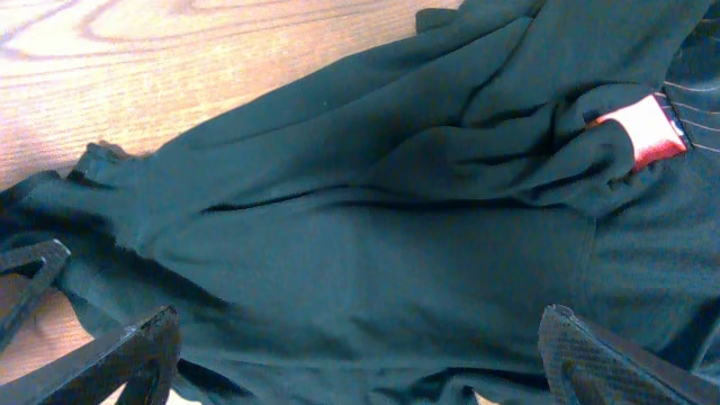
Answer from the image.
How long is a straight line from the fingertips to the black garment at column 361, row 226?
(A) 3 in
(B) 7 in
(C) 2 in
(D) 1 in
=> (B)
